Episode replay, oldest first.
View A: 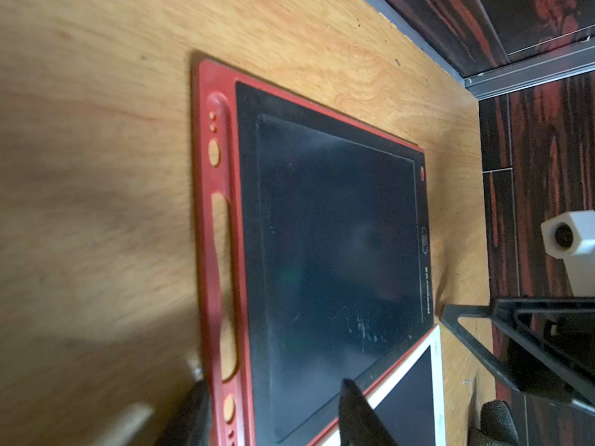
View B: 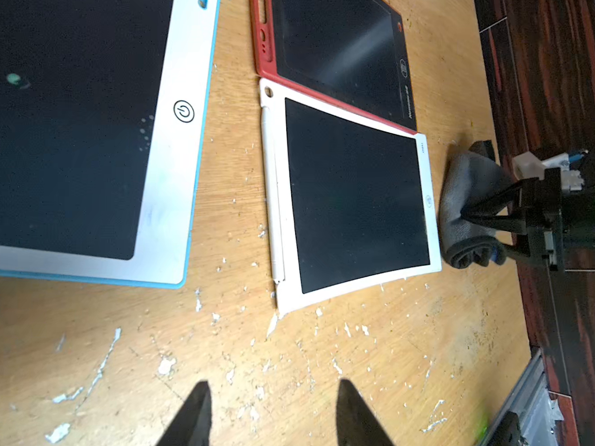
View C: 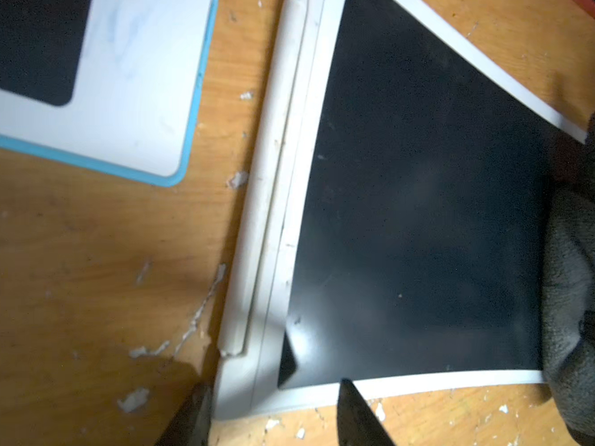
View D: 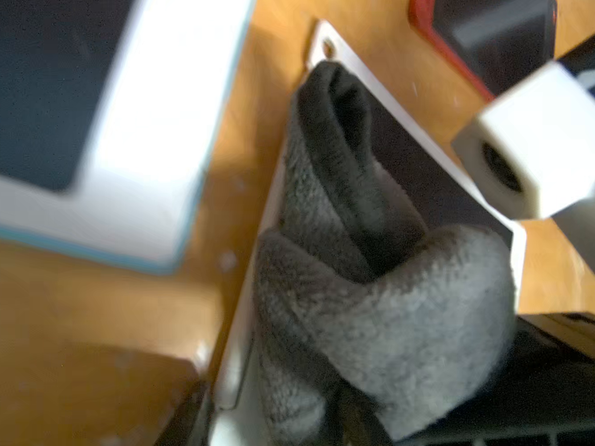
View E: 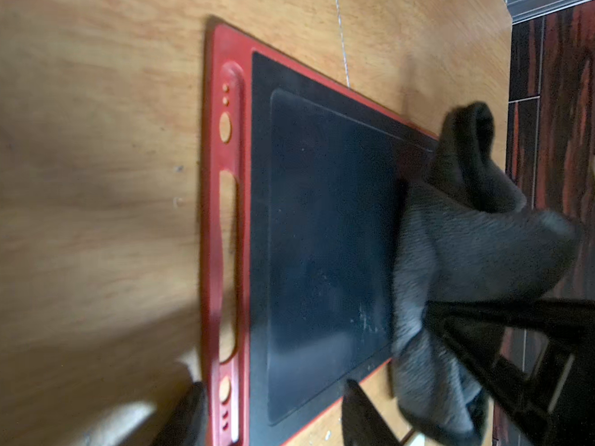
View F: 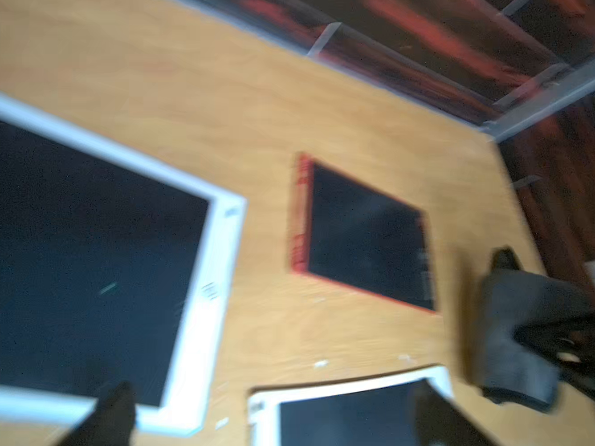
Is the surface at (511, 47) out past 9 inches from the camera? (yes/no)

yes

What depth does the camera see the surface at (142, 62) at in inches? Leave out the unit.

11.8

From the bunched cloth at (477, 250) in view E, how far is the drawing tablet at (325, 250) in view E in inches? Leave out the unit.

3.2

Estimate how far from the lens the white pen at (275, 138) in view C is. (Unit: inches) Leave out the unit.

3.8

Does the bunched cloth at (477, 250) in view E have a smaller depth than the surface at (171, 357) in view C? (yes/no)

no

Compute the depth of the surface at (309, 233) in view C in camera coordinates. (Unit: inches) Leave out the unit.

4.2

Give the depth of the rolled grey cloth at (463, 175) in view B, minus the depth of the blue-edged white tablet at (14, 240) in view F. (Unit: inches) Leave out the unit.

9.1

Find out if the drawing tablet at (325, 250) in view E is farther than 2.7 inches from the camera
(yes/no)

yes

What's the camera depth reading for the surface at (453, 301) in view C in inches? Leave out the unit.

6.0

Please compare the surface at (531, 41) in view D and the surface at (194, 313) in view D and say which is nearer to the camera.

surface at (194, 313) in view D

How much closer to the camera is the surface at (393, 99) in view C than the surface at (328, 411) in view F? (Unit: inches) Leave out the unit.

6.1

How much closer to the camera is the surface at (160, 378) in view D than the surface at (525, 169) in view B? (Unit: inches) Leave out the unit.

12.9

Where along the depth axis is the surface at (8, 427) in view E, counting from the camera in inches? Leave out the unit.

2.2

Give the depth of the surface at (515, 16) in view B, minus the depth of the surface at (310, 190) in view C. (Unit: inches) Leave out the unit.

19.6

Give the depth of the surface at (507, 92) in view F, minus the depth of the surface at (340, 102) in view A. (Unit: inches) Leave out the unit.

19.7

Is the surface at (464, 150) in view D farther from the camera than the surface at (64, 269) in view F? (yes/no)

no

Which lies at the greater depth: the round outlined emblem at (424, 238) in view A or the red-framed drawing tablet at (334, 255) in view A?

round outlined emblem

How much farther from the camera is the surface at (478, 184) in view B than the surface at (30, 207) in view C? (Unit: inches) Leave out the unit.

13.9

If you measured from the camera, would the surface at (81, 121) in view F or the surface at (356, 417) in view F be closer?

surface at (81, 121) in view F

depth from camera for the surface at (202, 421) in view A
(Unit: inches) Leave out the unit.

3.0

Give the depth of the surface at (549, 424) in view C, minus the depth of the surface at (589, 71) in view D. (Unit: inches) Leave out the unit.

6.2

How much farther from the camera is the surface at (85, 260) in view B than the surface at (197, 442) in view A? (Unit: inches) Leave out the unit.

2.6

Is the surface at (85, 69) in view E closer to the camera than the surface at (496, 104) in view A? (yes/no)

yes

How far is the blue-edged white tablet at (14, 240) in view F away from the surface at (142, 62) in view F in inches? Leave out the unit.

8.2

